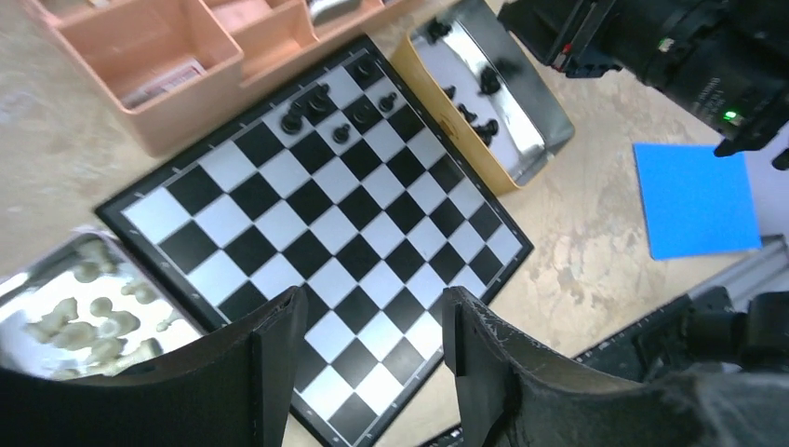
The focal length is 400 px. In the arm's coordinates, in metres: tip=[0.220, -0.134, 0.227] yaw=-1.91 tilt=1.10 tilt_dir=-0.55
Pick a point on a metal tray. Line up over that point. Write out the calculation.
Metal tray: at (45, 284)
Going straight down, the gripper lands at: (299, 307)
Error right in the image ≈ -0.172 m
Error up in the image ≈ 0.013 m
Image right, in the arm's axes = (cos(yaw), sin(yaw)) = (cos(-1.91), sin(-1.91)) = (-0.333, -0.943)
Image up, in the arm's axes = (-sin(yaw), cos(yaw)) = (0.943, -0.333)
Move = error right * image right + error up * image up = -0.172 * (-0.333, -0.943) + 0.013 * (0.943, -0.333) = (0.070, 0.158) m
New position = tip + move = (0.220, -0.134) + (0.070, 0.158) = (0.290, 0.024) m
Distance to move = sqrt(0.070^2 + 0.158^2) = 0.173 m
Lined up to begin with (within 0.02 m)? 0.173 >= 0.02, so no
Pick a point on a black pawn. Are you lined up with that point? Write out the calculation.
Black pawn: at (387, 101)
Going straight down, the gripper lands at: (299, 307)
Error right in the image ≈ 0.068 m
Error up in the image ≈ 0.191 m
Image right, in the arm's axes = (cos(yaw), sin(yaw)) = (cos(-1.91), sin(-1.91)) = (-0.333, -0.943)
Image up, in the arm's axes = (-sin(yaw), cos(yaw)) = (0.943, -0.333)
Move = error right * image right + error up * image up = 0.068 * (-0.333, -0.943) + 0.191 * (0.943, -0.333) = (0.157, -0.128) m
New position = tip + move = (0.220, -0.134) + (0.157, -0.128) = (0.377, -0.262) m
Distance to move = sqrt(0.157^2 + (-0.128)^2) = 0.203 m
Lined up (within 0.02 m)? 0.203 >= 0.02, so no
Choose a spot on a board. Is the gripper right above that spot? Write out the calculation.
Board: at (366, 219)
Going straight down, the gripper lands at: (299, 307)
Error right in the image ≈ 0.054 m
Error up in the image ≈ 0.078 m
Image right, in the arm's axes = (cos(yaw), sin(yaw)) = (cos(-1.91), sin(-1.91)) = (-0.333, -0.943)
Image up, in the arm's axes = (-sin(yaw), cos(yaw)) = (0.943, -0.333)
Move = error right * image right + error up * image up = 0.054 * (-0.333, -0.943) + 0.078 * (0.943, -0.333) = (0.056, -0.077) m
New position = tip + move = (0.220, -0.134) + (0.056, -0.077) = (0.276, -0.211) m
Distance to move = sqrt(0.056^2 + (-0.077)^2) = 0.095 m
Lined up (within 0.02 m)? 0.095 >= 0.02, so no
